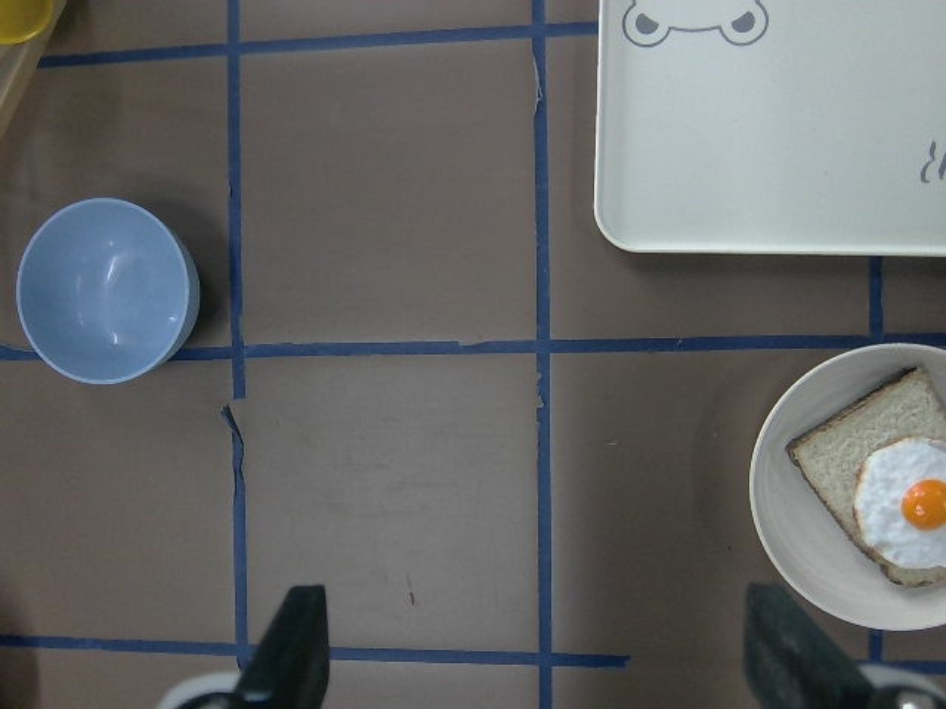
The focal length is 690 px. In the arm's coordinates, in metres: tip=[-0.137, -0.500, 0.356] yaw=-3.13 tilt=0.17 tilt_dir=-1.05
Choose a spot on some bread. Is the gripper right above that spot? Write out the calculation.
Bread: pixel (905, 406)
Spot straight below the gripper: (538, 449)
Offset right in the picture: about 0.255 m
Offset up in the picture: about 0.029 m
Picture right, in the arm's axes = (cos(yaw), sin(yaw)) = (cos(-3.13), sin(-3.13)) = (-1.000, -0.012)
Picture up, in the arm's axes = (-sin(yaw), cos(yaw)) = (0.012, -1.000)
Move = offset right * picture right + offset up * picture up = 0.255 * (-1.000, -0.012) + 0.029 * (0.012, -1.000) = (-0.255, -0.032) m
New position = tip + move = (-0.137, -0.500) + (-0.255, -0.032) = (-0.392, -0.532) m
Distance to move = sqrt((-0.255)^2 + (-0.032)^2) = 0.257 m
Lined up (within 0.02 m)? 0.257 >= 0.02, so no
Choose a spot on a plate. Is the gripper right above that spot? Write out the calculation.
Plate: pixel (809, 550)
Spot straight below the gripper: (538, 449)
Offset right in the picture: about 0.194 m
Offset up in the picture: about -0.075 m
Picture right, in the arm's axes = (cos(yaw), sin(yaw)) = (cos(-3.13), sin(-3.13)) = (-1.000, -0.012)
Picture up, in the arm's axes = (-sin(yaw), cos(yaw)) = (0.012, -1.000)
Move = offset right * picture right + offset up * picture up = 0.194 * (-1.000, -0.012) + (-0.075) * (0.012, -1.000) = (-0.195, 0.073) m
New position = tip + move = (-0.137, -0.500) + (-0.195, 0.073) = (-0.332, -0.427) m
Distance to move = sqrt((-0.195)^2 + 0.073^2) = 0.208 m
Lined up (within 0.02 m)? 0.208 >= 0.02, so no
